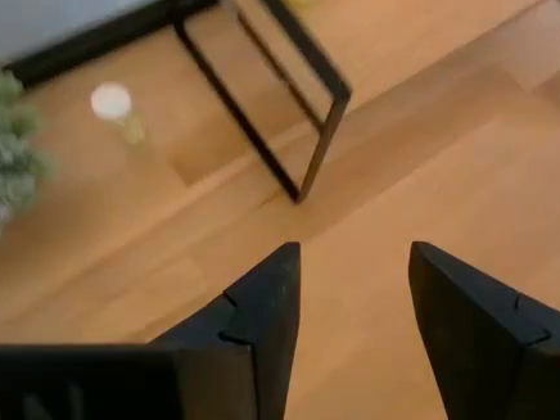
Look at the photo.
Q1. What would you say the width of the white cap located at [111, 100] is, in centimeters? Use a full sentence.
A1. From the image, the width of the white cap located at [111, 100] is estimated at 2.8 centimeters.

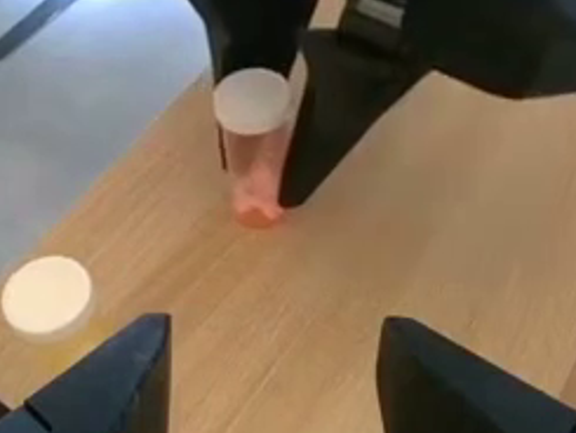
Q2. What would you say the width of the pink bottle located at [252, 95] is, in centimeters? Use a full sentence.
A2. From the image, the width of the pink bottle located at [252, 95] is estimated at 2.3 centimeters.

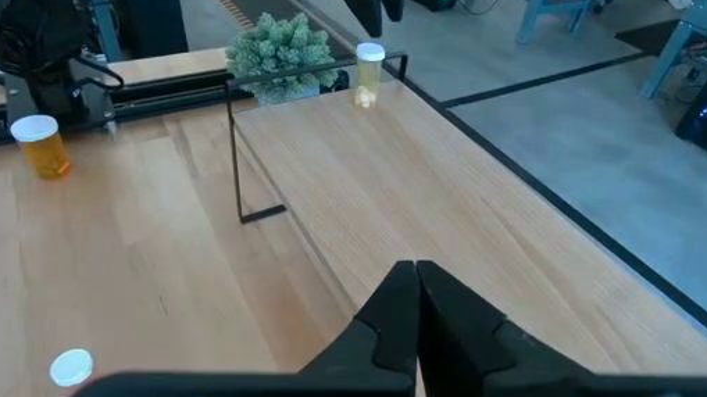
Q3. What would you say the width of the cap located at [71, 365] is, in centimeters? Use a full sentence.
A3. From the image, the width of the cap located at [71, 365] is estimated at 3.0 centimeters.

